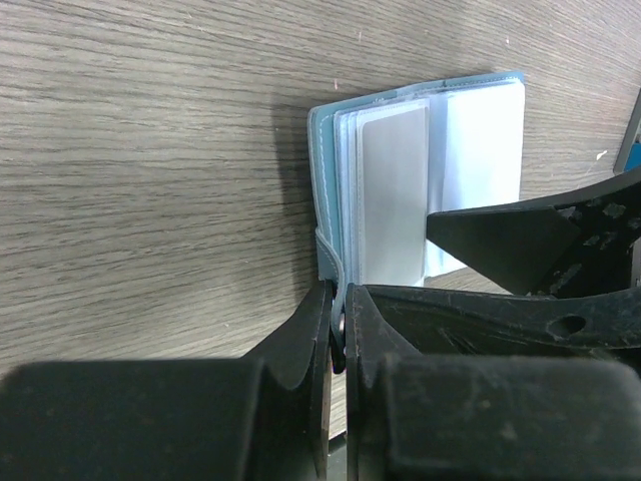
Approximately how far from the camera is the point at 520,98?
23.7 centimetres

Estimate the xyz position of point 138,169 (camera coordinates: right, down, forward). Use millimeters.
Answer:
(-54, -21, 132)

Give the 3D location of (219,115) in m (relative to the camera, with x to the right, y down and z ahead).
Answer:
(-0.033, -0.041, 0.143)

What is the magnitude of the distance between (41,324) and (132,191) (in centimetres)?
4.5

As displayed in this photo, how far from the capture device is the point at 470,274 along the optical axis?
0.271 meters

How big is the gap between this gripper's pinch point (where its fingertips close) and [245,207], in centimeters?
4.5

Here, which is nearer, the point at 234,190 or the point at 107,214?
the point at 107,214

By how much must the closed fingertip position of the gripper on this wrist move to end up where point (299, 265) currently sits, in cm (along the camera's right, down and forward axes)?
(-1.3, -0.8, 3.3)

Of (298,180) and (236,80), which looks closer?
(236,80)

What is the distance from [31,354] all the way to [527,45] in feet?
0.962

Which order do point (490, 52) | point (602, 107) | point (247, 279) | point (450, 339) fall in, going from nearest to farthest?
point (450, 339)
point (247, 279)
point (490, 52)
point (602, 107)

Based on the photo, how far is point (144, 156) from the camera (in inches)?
5.18

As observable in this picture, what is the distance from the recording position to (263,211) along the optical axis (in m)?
0.164

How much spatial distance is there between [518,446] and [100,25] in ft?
0.437

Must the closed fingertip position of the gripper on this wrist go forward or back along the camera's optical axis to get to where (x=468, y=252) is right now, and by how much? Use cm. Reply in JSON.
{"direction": "forward", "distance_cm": 6.1}

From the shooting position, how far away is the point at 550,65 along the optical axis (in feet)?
0.940

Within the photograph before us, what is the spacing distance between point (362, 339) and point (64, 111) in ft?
0.316

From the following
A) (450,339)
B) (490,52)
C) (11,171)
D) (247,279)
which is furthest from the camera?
(490,52)

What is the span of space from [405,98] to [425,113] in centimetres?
1.1

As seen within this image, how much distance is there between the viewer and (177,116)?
0.443ft

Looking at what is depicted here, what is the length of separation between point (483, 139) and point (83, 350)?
20.0cm

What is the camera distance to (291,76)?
0.518 ft

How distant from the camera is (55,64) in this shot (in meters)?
0.112

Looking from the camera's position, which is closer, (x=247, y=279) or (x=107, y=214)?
(x=107, y=214)

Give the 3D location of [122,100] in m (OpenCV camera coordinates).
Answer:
(-0.055, -0.039, 0.124)

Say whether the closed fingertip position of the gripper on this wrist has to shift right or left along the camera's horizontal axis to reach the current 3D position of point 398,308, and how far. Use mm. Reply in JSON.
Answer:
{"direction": "right", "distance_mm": 23}

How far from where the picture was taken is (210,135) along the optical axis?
0.143 meters
